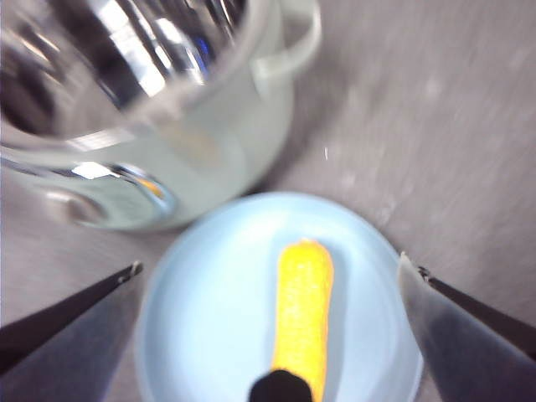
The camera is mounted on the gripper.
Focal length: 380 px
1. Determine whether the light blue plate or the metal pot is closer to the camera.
the light blue plate
